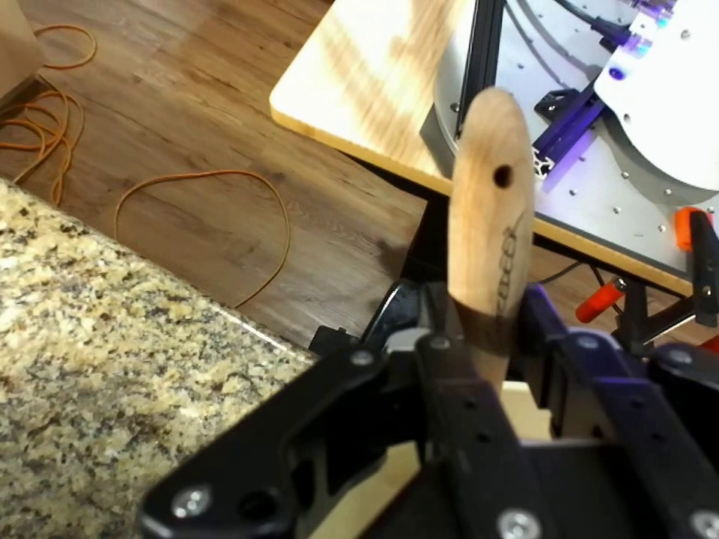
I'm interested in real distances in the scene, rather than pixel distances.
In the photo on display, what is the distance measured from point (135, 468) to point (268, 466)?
32.7 centimetres

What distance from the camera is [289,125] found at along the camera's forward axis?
1.592ft

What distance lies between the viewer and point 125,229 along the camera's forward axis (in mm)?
1397

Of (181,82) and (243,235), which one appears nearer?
(243,235)

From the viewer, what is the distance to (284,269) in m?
1.396

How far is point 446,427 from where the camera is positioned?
0.091 m

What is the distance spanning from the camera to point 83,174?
145.3 centimetres

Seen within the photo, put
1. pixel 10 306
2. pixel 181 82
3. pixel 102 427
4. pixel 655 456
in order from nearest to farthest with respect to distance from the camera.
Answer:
pixel 655 456 → pixel 102 427 → pixel 10 306 → pixel 181 82

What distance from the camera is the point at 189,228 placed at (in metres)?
1.416

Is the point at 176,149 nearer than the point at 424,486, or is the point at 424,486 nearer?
the point at 424,486

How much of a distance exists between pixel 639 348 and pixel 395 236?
1019 mm

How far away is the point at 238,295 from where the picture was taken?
1.353 metres

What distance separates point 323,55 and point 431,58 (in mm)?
102

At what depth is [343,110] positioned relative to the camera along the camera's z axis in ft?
1.589

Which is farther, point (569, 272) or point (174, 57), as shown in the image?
point (174, 57)

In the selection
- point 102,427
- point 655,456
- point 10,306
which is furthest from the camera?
point 10,306

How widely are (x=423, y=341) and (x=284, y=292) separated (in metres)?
1.258

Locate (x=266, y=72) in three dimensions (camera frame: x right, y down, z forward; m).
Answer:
(-0.278, -0.590, 1.664)

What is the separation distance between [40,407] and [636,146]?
1.624 ft

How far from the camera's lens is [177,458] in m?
0.377

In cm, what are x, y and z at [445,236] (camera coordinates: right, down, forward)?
(9.9, -3.8, 63.1)

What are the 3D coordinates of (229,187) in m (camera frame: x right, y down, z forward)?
(-0.344, -0.218, 1.480)

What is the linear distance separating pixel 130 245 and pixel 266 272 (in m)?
0.335
